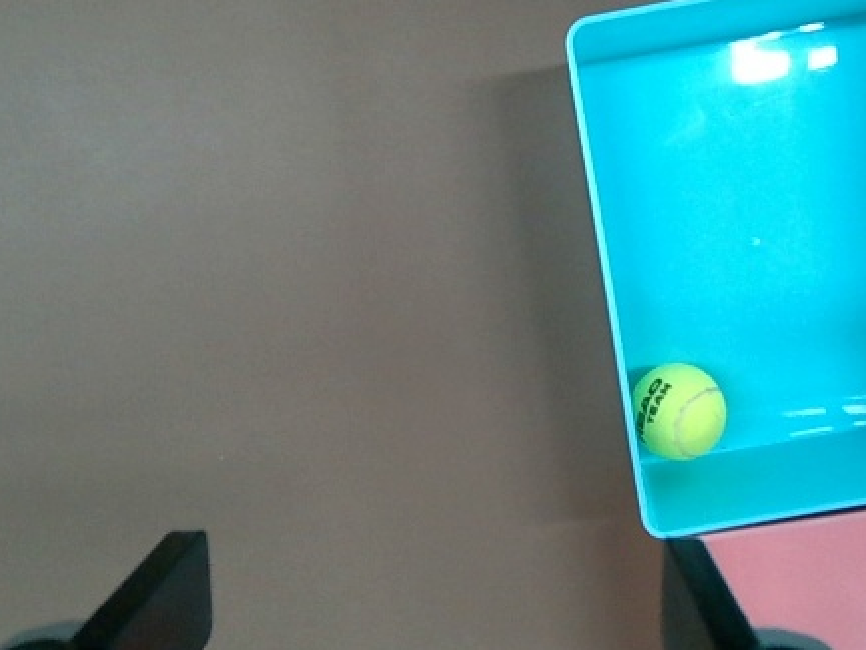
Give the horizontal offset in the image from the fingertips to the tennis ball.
From here, 0.136 m right.

